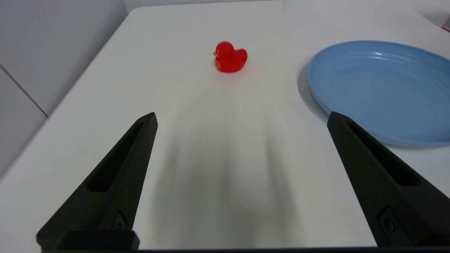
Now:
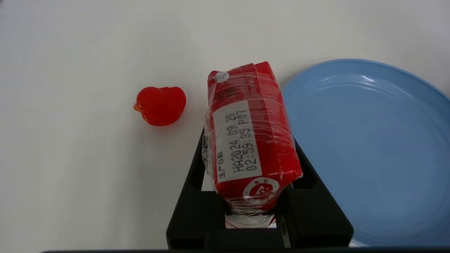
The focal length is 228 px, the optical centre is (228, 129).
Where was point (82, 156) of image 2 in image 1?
[174, 83]
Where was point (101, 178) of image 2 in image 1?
[185, 94]
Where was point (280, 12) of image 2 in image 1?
[318, 20]
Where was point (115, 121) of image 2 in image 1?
[196, 68]
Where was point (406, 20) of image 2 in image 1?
[423, 27]
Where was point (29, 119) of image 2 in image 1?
[144, 65]
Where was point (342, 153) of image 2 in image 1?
[359, 94]
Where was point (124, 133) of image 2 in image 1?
[202, 74]
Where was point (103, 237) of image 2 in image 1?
[184, 121]
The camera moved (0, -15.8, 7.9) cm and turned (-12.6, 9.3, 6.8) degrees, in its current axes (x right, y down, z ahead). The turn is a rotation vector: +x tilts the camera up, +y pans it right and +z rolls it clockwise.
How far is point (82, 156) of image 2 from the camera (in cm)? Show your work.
In image 1: (174, 83)
Lens distortion: small
Without the rotation = (174, 83) rotated by (12.6, -9.3, -6.8) degrees = (118, 33)
Disparity in y = 33 - 156 = -123 px
Pixels from centre = 33 - 129 = -96 px
Depth = (focal length * move down - pixels from centre * move ahead) / disparity = (228 * (-15.8) - (-96) * 7.9) / (-123) = (-3602.4 - (-758.4)) / (-123) = -2844 / (-123) = 23.1 cm
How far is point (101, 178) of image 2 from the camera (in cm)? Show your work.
In image 1: (185, 94)
Lens distortion: small
Without the rotation = (185, 94) rotated by (12.6, -9.3, -6.8) degrees = (134, 45)
Disparity in y = 45 - 178 = -133 px
Pixels from centre = 45 - 129 = -84 px
Depth = (focal length * move down - pixels from centre * move ahead) / disparity = (228 * (-15.8) - (-84) * 7.9) / (-133) = (-3602.4 - (-663.6)) / (-133) = -2938.8 / (-133) = 22.1 cm
